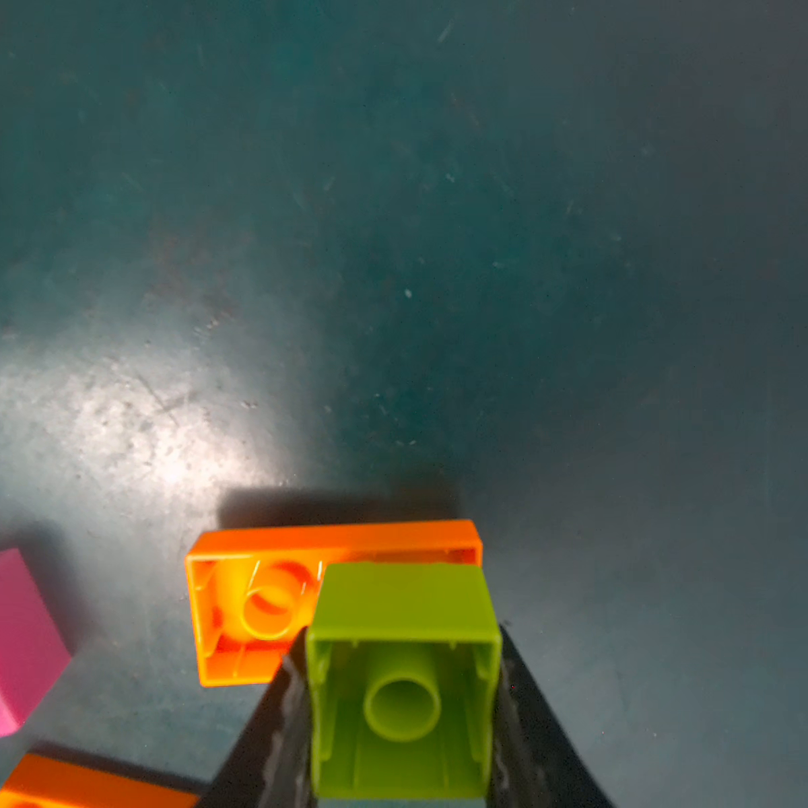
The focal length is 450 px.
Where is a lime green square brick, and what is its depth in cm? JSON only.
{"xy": [403, 635], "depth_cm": 7.5}
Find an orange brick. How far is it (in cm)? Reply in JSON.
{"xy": [255, 574], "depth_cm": 10.1}
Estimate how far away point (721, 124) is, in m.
0.10
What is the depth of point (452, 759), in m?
0.08
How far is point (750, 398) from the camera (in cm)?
11.6
